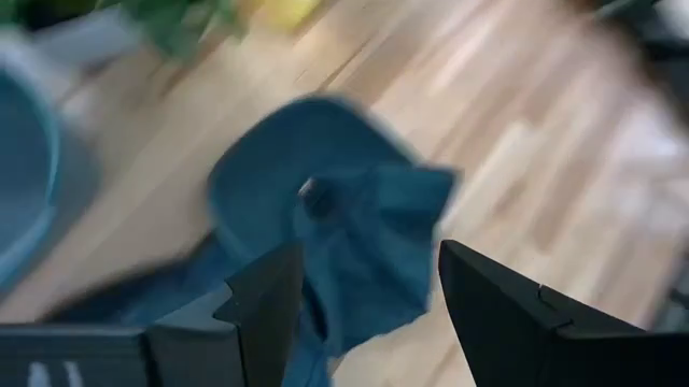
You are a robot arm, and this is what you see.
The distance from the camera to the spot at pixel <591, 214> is 43.2 cm.
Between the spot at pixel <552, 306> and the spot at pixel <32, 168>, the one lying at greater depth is the spot at pixel <32, 168>.
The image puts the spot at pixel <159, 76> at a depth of 28.6 cm.
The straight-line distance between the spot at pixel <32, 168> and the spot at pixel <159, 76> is 11.3 cm.
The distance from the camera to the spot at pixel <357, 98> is 33.9 cm.
